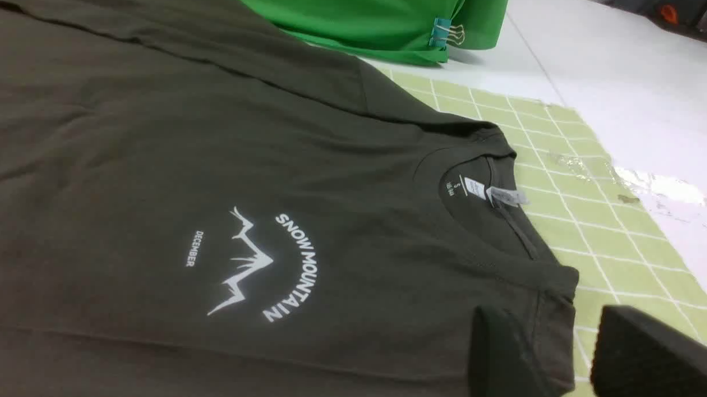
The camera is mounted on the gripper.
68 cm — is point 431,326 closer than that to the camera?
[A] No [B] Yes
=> [B] Yes
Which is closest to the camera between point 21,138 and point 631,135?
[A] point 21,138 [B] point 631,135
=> [A] point 21,138
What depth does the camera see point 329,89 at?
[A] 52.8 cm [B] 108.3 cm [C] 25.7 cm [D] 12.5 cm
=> [A] 52.8 cm
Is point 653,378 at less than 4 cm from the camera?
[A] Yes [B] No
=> [B] No
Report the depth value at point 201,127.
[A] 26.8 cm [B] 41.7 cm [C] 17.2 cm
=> [B] 41.7 cm
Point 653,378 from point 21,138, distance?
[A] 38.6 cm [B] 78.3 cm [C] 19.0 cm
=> [A] 38.6 cm
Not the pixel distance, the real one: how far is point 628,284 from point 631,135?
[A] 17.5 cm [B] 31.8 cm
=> [B] 31.8 cm
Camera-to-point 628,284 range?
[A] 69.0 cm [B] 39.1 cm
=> [B] 39.1 cm
